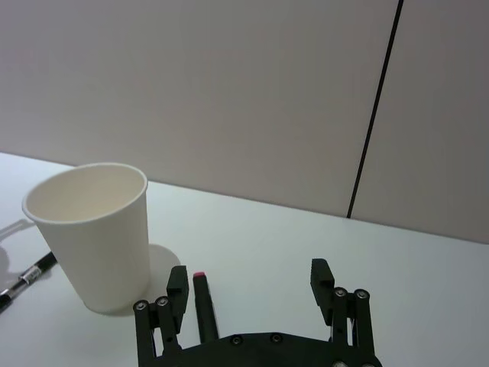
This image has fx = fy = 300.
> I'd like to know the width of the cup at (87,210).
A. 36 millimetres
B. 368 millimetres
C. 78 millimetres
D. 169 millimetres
C
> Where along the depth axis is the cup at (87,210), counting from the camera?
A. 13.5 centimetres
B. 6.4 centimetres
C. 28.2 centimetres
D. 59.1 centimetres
C
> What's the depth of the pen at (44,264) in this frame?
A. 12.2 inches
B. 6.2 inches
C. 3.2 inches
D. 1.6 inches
A
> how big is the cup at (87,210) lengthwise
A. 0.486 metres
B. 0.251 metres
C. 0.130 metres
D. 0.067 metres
C
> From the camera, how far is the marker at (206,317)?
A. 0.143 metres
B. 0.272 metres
B
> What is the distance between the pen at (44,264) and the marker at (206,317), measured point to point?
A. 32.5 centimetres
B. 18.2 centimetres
B
